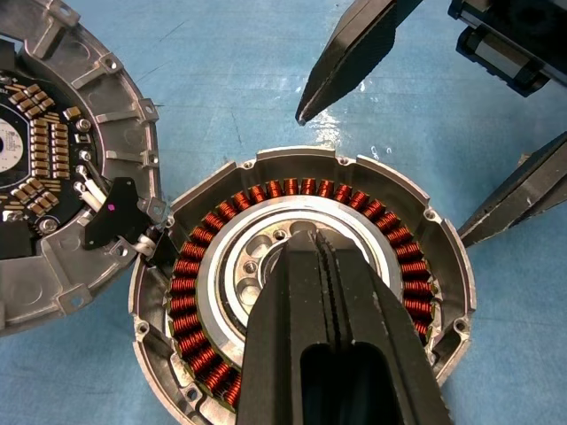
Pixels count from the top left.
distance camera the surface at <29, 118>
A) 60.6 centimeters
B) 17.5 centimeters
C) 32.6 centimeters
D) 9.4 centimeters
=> D
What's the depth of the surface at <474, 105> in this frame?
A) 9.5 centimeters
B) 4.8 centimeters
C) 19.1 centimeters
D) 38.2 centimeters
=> C
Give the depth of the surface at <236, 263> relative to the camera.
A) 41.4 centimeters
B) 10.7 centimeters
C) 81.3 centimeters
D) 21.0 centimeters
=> B
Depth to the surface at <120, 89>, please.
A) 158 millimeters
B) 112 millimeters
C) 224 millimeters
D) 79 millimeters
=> B
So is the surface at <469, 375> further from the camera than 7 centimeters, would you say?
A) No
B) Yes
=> B
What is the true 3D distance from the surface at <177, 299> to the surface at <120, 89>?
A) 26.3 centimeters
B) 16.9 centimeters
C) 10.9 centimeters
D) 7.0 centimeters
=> D
